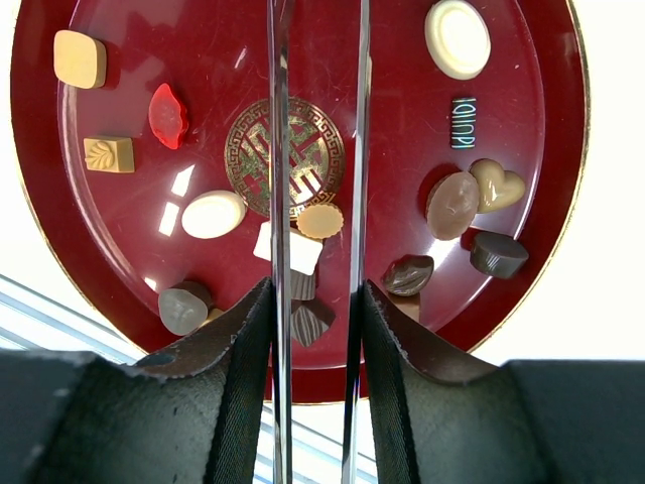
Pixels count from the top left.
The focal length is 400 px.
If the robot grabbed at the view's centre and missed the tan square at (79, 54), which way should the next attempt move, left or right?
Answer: Left
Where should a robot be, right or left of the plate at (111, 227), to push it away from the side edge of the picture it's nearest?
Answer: Left
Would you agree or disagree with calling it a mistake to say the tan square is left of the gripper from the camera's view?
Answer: Disagree
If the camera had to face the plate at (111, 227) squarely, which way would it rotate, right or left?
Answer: Left
